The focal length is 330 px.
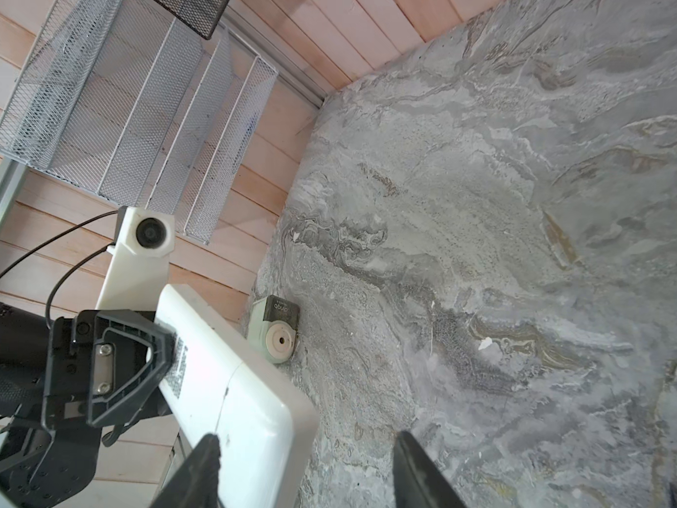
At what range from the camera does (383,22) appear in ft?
1.788

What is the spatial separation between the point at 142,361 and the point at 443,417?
0.241m

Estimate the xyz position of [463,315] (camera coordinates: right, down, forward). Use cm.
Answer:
(11.0, 5.3, 30.8)

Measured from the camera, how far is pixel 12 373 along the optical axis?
0.212 m

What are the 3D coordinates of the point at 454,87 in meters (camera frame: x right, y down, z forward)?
(0.140, -0.193, 0.431)

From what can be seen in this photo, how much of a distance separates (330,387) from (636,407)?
270mm

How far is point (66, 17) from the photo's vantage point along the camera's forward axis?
1.392 ft

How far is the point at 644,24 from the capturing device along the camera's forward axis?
0.957 ft

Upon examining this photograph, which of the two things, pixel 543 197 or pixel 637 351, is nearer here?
pixel 637 351

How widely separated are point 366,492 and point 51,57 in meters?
0.639

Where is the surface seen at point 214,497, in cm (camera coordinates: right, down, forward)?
(-3.3, 6.1, 8.3)

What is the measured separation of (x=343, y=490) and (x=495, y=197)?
309 mm

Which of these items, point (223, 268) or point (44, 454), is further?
point (223, 268)

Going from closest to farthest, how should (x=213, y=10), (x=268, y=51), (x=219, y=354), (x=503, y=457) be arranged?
(x=219, y=354) < (x=503, y=457) < (x=213, y=10) < (x=268, y=51)

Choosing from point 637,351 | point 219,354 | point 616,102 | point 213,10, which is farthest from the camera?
point 213,10

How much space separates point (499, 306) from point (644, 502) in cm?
13.1

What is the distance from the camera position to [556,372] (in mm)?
243

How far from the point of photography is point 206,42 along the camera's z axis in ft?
1.908

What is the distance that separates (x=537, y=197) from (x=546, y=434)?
17.5cm

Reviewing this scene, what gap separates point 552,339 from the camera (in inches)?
9.94

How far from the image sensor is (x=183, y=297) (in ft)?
0.563

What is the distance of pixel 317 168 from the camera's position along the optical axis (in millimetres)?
635

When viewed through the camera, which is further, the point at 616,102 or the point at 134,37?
the point at 134,37
